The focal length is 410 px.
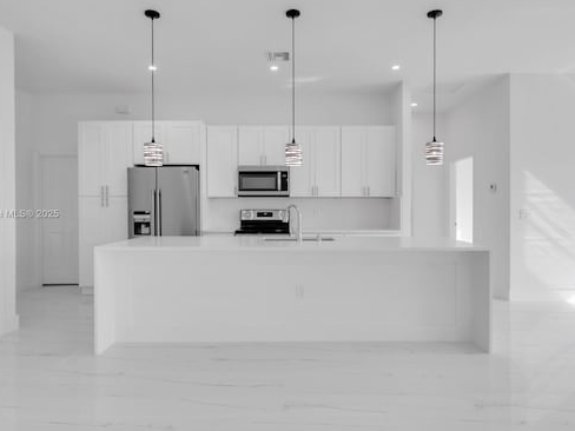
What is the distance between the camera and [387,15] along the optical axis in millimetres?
3539

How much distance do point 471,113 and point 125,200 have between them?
17.1 ft

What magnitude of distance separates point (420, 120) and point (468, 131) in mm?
1300

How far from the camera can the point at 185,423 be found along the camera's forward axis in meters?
2.16

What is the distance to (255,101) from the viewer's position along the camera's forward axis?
19.6 feet

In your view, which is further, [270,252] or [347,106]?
[347,106]

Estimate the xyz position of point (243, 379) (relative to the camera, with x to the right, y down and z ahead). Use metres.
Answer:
(-0.29, 1.09, 2.72)

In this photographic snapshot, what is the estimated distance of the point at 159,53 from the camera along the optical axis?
4.39 m

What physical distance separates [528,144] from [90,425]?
17.7ft

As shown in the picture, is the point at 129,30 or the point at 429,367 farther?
the point at 129,30

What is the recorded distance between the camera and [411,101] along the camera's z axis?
21.9 ft

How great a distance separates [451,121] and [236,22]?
479 centimetres

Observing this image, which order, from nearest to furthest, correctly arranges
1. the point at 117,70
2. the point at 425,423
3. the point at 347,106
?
the point at 425,423 < the point at 117,70 < the point at 347,106

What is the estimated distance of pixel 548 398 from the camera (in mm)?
2438

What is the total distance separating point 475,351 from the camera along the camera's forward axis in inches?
129

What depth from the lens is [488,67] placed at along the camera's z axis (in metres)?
4.87

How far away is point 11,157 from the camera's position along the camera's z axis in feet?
12.7

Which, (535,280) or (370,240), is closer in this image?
(370,240)

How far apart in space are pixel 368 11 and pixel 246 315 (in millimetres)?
2783

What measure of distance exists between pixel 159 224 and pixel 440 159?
3505 mm

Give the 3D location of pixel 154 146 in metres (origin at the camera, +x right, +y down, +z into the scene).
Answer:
(-1.13, -0.59, 3.48)

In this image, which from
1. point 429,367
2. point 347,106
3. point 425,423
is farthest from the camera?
point 347,106

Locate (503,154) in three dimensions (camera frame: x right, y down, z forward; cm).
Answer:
(278, -78, 527)
